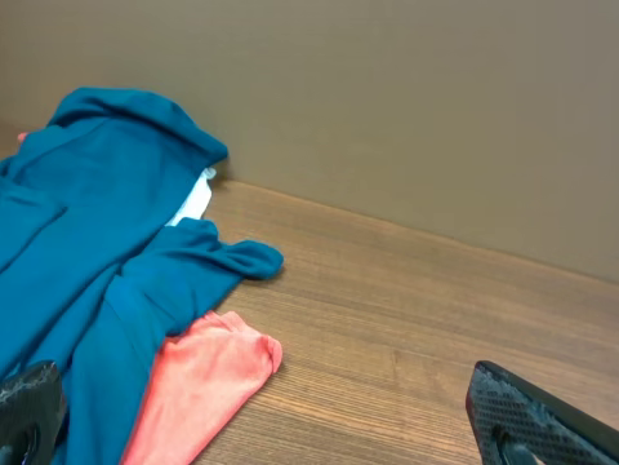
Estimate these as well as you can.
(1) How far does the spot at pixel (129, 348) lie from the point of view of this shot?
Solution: 26.5 centimetres
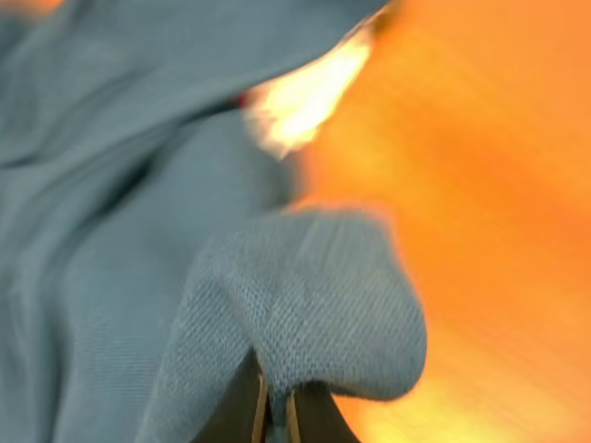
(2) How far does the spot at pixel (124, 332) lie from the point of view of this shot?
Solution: 27.4 centimetres
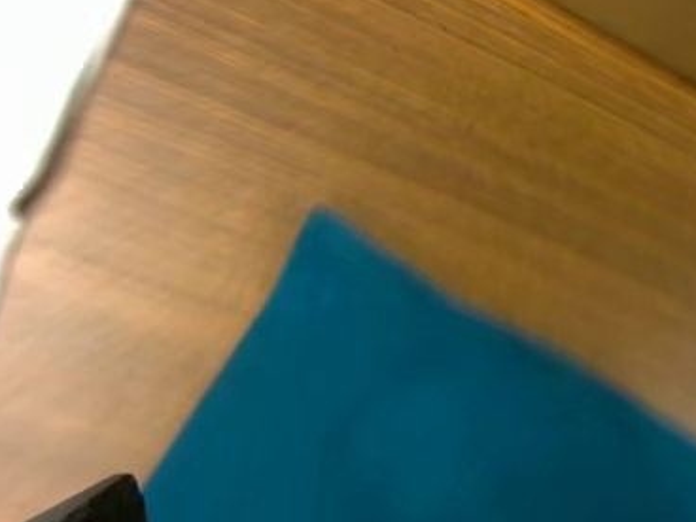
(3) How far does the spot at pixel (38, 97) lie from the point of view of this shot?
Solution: 22.2 centimetres
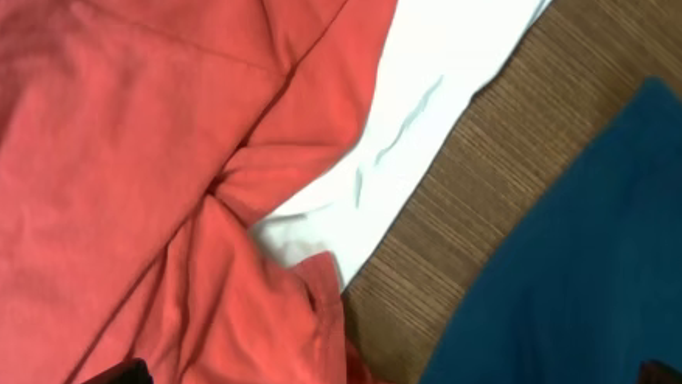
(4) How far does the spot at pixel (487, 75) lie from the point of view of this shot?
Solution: 24.5 centimetres
